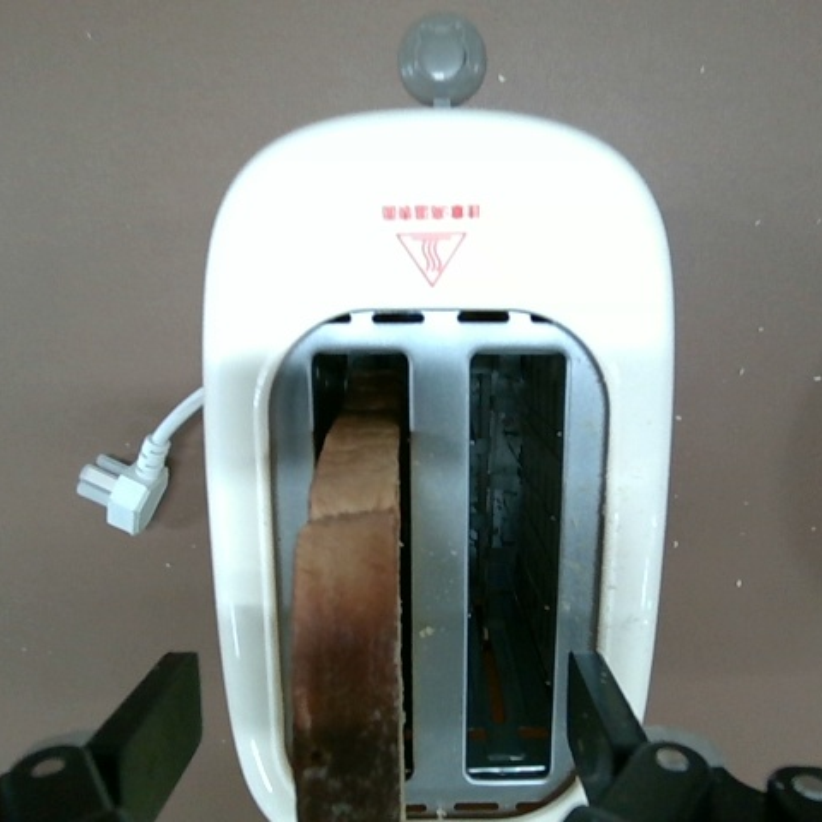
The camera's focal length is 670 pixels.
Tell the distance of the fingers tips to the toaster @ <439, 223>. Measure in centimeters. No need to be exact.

The toaster @ <439, 223> lies roughly 11 cm from the fingertips.

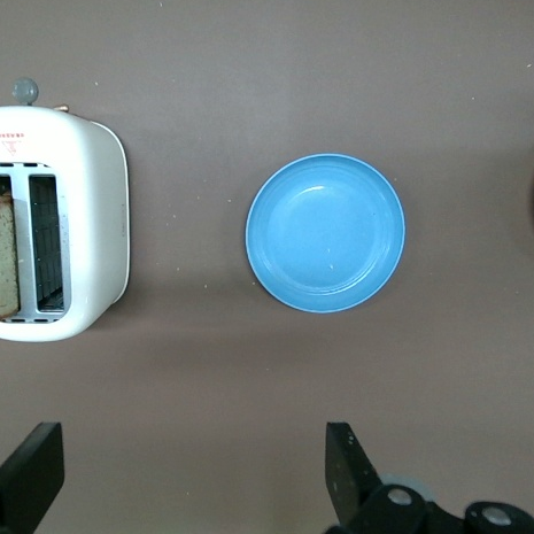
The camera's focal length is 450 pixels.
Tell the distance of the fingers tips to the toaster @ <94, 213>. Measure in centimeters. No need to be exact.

The toaster @ <94, 213> lies roughly 30 cm from the fingertips.

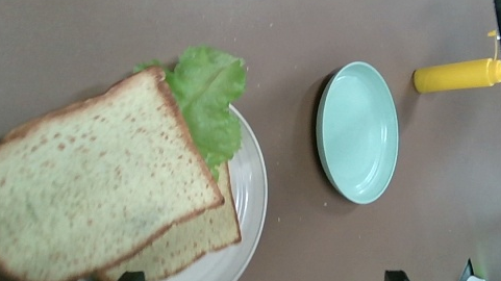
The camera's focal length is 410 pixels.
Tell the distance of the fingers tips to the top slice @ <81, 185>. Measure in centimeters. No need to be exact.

The top slice @ <81, 185> lies roughly 17 cm from the fingertips.

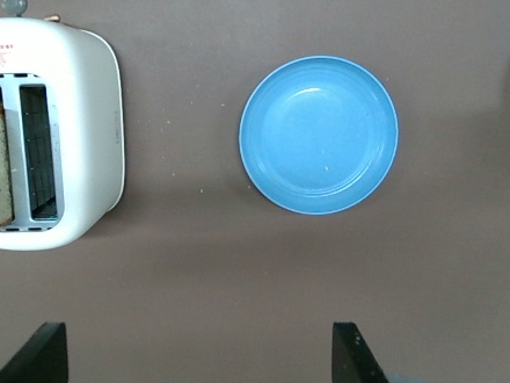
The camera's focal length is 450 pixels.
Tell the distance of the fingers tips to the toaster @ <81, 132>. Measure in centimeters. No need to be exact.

The toaster @ <81, 132> lies roughly 31 cm from the fingertips.

